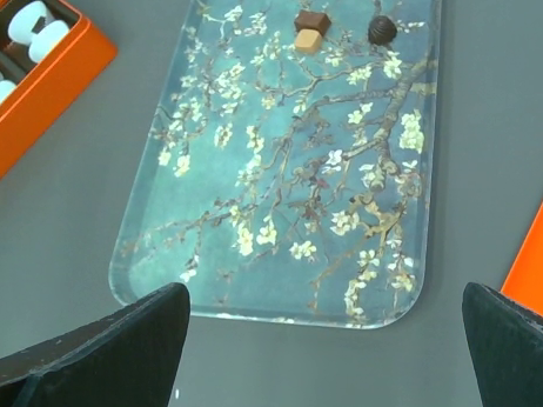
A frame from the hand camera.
[request] The blossom-print tray at (289, 179) is on the left or the right of the end effector?
[reply] Left
[request] How far must the end effector move forward until its tips are level with the blossom-print tray at (289, 179), in mm? A rough figure will do. Say it as you would aloud.
[reply] Two hundred forty-three millimetres
[request] How far does the brown-and-tan block at (310, 28) sit from the gripper fingertips, in mm? A rough figure will do. Say it as you would aloud.
[reply] Four hundred twenty-one millimetres
